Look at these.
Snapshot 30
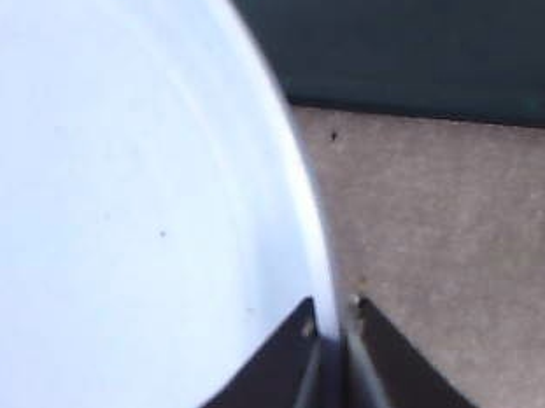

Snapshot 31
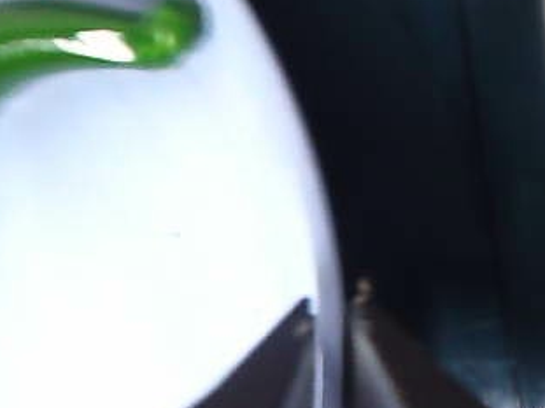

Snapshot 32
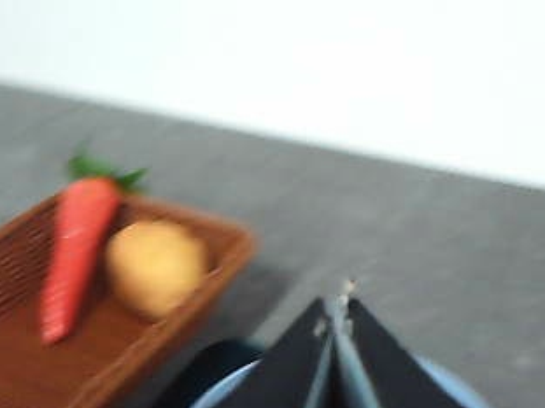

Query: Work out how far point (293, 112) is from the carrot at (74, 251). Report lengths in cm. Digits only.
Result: 35.5
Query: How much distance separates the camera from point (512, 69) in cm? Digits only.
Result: 74.9
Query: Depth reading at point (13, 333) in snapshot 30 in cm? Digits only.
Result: 18.6
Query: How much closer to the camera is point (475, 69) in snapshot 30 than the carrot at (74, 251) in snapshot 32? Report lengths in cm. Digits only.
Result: 28.7
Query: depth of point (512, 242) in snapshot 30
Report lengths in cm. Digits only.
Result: 30.8
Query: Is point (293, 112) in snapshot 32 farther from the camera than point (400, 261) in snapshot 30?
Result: yes
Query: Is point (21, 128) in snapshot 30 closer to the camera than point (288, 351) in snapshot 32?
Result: no
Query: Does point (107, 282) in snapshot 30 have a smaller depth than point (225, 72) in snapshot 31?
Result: no
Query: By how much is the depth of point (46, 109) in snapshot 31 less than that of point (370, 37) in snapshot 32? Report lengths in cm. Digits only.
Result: 62.8
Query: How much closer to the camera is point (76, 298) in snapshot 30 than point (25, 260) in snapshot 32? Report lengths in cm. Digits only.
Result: 46.4
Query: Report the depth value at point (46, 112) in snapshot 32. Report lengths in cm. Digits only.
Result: 100.4
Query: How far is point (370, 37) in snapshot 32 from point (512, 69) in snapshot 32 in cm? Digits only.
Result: 14.9
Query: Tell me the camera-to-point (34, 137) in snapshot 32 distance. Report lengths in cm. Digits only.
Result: 94.0
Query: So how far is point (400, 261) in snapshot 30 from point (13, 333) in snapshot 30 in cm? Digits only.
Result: 17.6
